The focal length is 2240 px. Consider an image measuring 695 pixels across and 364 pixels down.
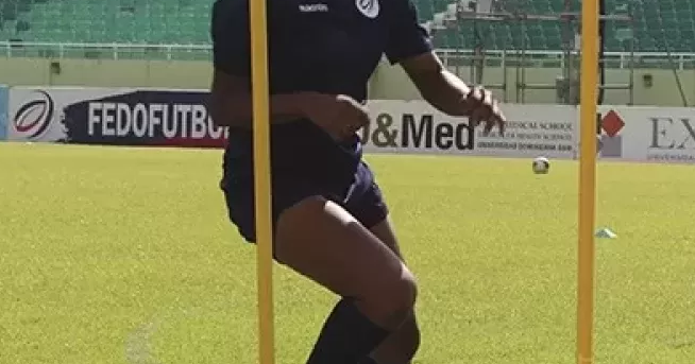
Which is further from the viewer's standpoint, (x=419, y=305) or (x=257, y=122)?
(x=419, y=305)

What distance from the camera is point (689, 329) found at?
42.7 ft

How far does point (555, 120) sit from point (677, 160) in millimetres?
2421

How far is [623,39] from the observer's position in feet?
156

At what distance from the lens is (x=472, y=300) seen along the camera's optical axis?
1458 cm

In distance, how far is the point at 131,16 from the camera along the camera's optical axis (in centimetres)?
5127

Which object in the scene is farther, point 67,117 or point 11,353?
point 67,117

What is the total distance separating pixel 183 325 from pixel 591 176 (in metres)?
7.07

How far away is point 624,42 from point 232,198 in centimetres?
4079

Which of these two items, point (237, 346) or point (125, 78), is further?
point (125, 78)

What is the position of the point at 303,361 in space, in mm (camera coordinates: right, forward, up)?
(-221, 11260, -902)

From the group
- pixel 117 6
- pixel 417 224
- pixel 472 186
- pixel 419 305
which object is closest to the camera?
pixel 419 305

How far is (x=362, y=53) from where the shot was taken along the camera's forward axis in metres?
7.21

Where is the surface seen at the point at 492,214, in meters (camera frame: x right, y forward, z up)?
(1.56, 24.09, -0.35)

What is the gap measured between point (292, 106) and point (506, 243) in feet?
42.9

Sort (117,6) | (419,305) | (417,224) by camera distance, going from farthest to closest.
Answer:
(117,6) → (417,224) → (419,305)

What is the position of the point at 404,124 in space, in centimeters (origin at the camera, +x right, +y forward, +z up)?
(108, 4278, 110)

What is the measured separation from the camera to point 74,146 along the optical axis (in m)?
43.7

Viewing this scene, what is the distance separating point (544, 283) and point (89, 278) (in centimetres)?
321

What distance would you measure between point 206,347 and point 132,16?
40003 millimetres

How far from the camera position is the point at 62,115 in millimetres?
45528

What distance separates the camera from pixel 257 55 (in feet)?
19.9

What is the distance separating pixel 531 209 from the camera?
82.6 feet
